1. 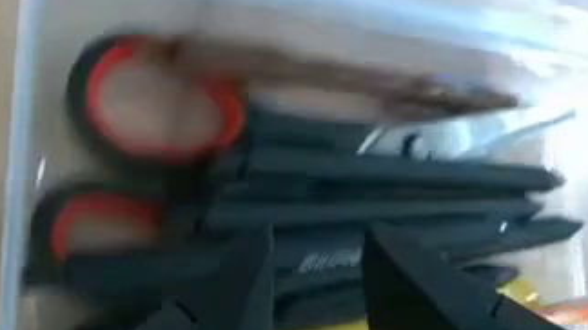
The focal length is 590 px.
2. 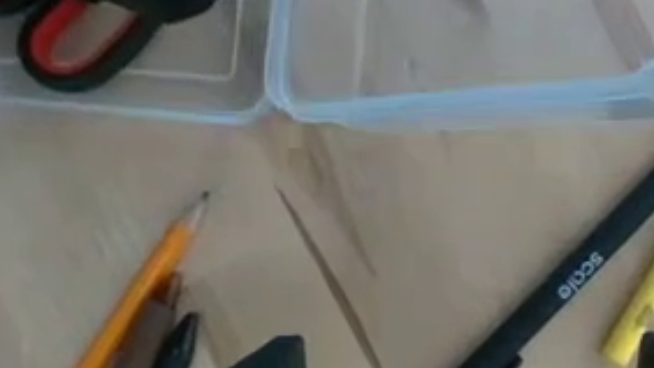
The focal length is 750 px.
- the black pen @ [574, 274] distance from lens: 231 millimetres.
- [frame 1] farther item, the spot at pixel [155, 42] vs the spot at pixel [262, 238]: The spot at pixel [155, 42].
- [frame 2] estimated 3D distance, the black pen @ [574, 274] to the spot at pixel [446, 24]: 91 millimetres.
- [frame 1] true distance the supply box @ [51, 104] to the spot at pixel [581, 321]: 200 millimetres.
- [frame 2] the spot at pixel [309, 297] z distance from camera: 243 millimetres.
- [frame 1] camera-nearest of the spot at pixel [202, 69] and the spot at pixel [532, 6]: The spot at pixel [202, 69].
